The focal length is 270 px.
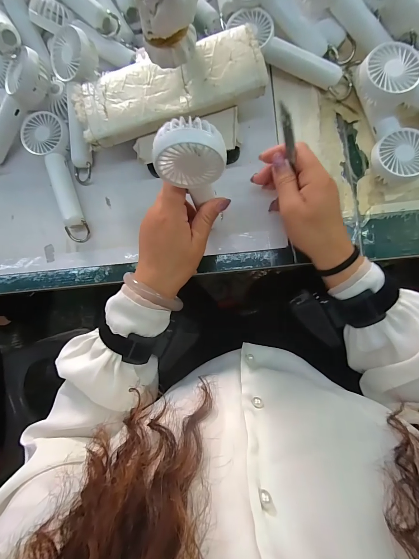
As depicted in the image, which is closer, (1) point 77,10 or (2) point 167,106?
(2) point 167,106

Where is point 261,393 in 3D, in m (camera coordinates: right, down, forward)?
(0.047, 0.103, 0.247)

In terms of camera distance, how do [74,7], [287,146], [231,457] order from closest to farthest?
[231,457], [287,146], [74,7]

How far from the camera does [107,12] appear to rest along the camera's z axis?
339 millimetres

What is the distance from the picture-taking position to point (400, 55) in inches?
10.62

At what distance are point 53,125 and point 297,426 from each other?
0.42 meters

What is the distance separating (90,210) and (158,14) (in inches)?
8.62

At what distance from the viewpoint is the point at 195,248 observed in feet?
0.90

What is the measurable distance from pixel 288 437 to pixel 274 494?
3.9 cm

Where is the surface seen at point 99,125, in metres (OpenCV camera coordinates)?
(-0.124, -0.174, 0.308)

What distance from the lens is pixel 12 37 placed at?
310 millimetres

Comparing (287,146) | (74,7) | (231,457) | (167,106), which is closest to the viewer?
(231,457)

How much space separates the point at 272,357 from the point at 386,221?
8.06 inches

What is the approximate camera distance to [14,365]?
70.8cm

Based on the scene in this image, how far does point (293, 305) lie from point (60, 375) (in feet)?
0.85

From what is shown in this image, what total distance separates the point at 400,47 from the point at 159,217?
11.55 inches

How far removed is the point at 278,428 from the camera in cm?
20.8

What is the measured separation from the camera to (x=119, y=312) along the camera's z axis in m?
0.27

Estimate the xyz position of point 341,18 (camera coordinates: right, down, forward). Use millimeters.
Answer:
(152, -300, 313)

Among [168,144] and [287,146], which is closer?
[168,144]

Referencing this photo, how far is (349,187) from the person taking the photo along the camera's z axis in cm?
32.0

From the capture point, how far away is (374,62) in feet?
0.89

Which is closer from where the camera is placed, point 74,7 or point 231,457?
point 231,457
